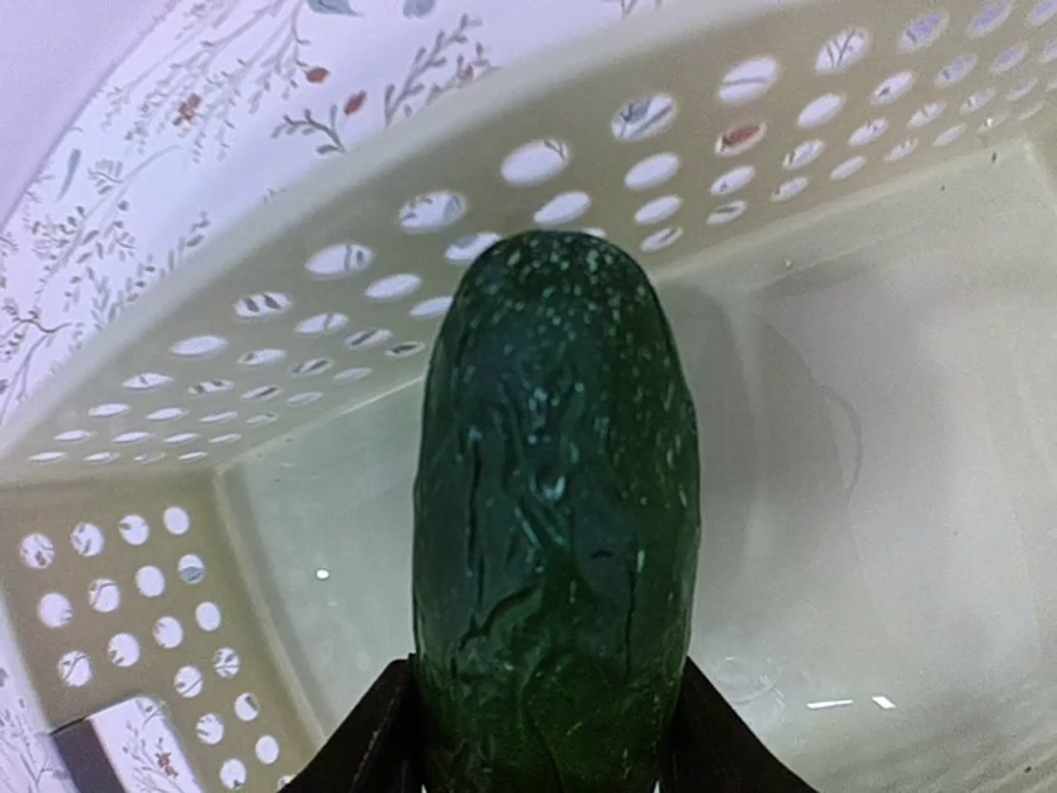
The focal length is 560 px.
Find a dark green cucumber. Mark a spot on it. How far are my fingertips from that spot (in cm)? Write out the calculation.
Where the fingertips would meet: at (537, 681), depth: about 9.3 cm
Dark green cucumber: at (559, 519), depth: about 6.2 cm
Forward = object depth - fingertip depth = 6.2 - 9.3 = -3.1 cm
Right of the fingertips: about 0.2 cm
Down from the fingertips: about -3.8 cm
Total distance = sqrt(forward^2 + right^2 + down^2) = sqrt((-3.1)^2 + 0.2^2 + (-3.8)^2) = 4.9 cm
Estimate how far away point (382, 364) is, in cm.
12.3
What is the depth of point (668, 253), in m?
0.12
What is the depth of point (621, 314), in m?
0.07
